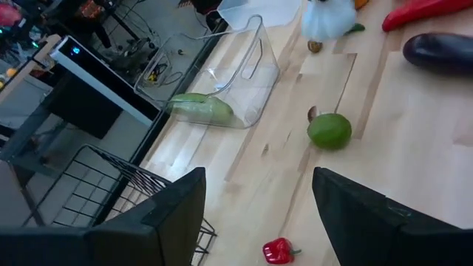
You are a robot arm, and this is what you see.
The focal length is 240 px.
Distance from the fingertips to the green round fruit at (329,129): 8.4 inches.
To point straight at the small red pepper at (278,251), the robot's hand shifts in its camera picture down.
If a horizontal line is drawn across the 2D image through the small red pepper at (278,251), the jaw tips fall above it.
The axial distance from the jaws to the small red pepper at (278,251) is 4.3 inches.
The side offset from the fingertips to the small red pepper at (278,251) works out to 1.3 inches to the right.
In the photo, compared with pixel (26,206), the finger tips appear higher.
